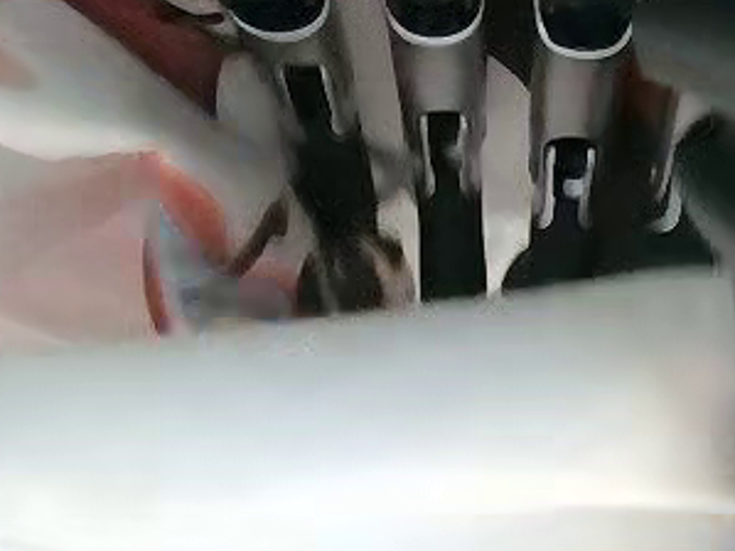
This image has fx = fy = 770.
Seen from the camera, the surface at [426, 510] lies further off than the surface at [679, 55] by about 0.03 m.
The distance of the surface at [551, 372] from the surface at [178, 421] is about 0.05 m.
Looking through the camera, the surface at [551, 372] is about 0.10 m away.
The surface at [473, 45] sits 0.12 m from the camera.
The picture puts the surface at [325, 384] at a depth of 0.10 m.
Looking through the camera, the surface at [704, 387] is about 0.09 m away.
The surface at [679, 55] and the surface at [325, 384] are 0.06 m apart.
